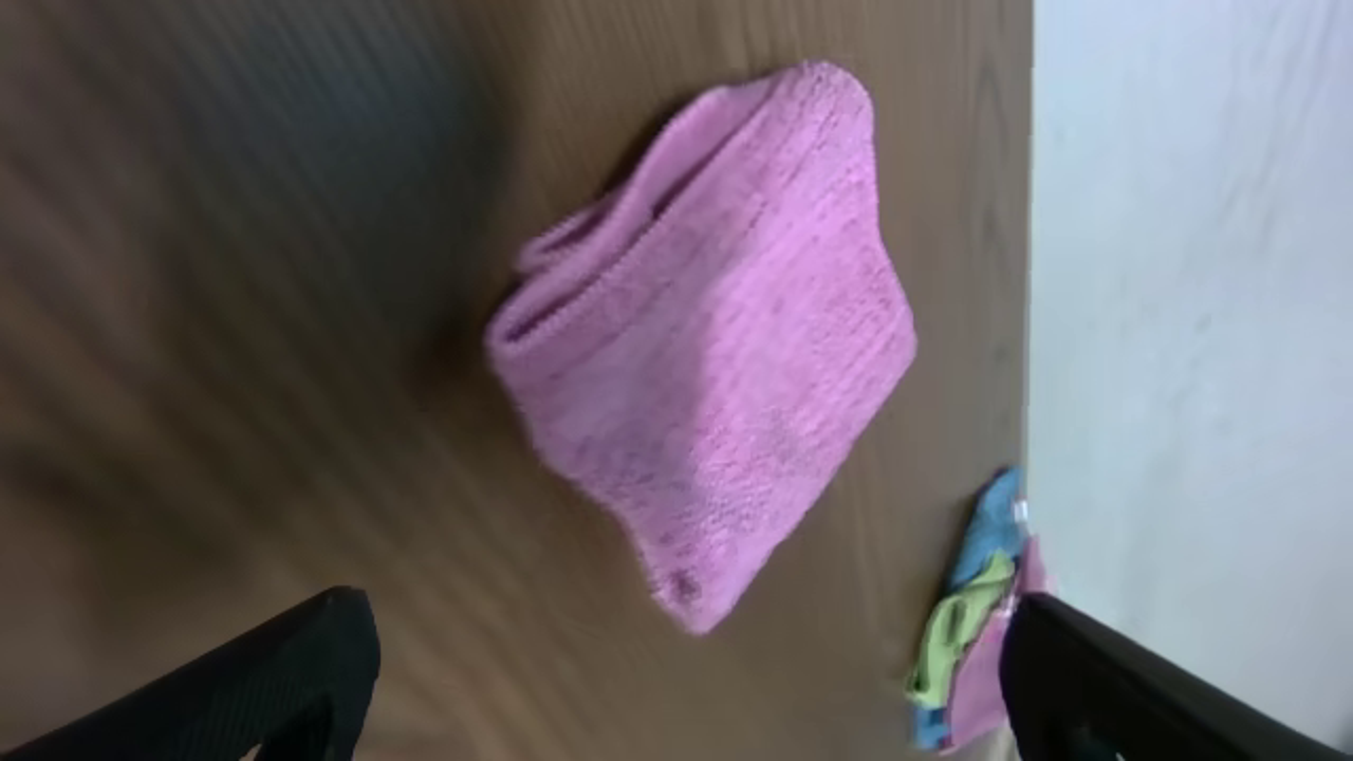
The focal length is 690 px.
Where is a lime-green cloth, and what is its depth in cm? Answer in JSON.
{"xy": [960, 614], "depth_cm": 54.6}
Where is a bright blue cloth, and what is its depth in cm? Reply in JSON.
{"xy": [994, 531], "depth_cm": 59.5}
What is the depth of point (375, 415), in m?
0.145
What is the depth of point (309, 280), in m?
0.128
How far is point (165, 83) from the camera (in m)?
0.105
